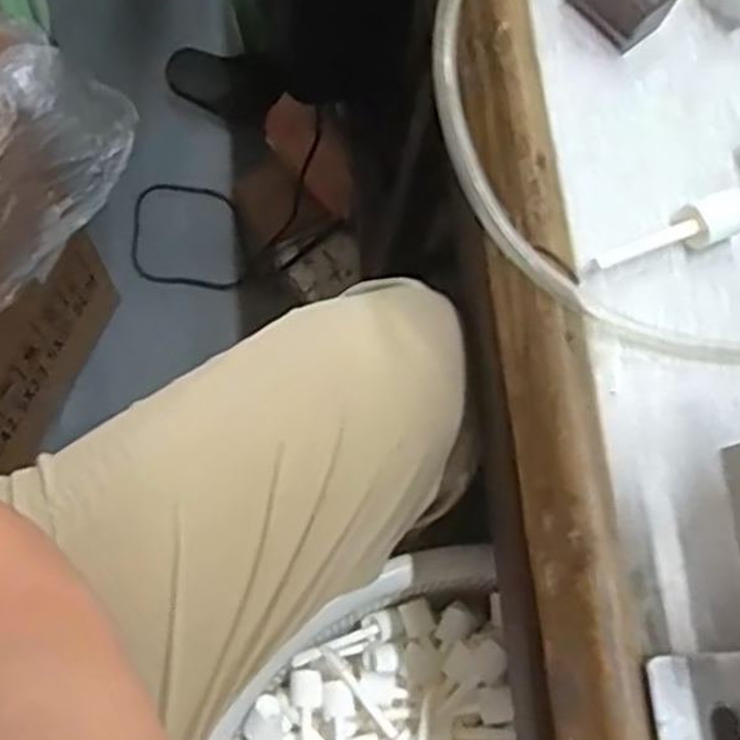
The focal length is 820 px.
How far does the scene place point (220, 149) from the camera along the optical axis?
112.9cm

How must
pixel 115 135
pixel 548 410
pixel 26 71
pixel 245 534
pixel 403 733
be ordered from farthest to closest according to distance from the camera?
pixel 115 135 > pixel 26 71 > pixel 403 733 > pixel 245 534 > pixel 548 410

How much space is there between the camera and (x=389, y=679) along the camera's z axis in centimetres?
47.5

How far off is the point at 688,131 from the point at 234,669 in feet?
1.038

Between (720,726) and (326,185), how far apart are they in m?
0.839

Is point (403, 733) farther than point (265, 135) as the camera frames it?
No

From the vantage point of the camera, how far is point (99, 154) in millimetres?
724

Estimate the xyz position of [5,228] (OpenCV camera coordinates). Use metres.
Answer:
(-0.297, -0.115, 0.638)

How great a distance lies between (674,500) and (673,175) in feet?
0.458

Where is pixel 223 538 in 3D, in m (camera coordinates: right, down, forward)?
(-0.067, 0.076, 0.362)

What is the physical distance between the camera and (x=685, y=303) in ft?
1.127

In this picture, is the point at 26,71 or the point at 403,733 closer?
the point at 403,733

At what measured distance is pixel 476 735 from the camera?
46.1 centimetres

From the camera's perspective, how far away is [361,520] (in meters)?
0.383

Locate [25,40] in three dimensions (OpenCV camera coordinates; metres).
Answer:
(-0.287, -0.274, 0.659)

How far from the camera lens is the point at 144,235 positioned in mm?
1098

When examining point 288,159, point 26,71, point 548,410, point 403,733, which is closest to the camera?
point 548,410

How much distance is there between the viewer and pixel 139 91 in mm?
1155

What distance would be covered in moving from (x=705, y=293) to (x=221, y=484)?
218mm

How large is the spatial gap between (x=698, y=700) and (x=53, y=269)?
71.9 cm

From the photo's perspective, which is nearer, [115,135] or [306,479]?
[306,479]

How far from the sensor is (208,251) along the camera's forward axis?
1100mm

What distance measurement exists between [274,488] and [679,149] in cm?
22.9
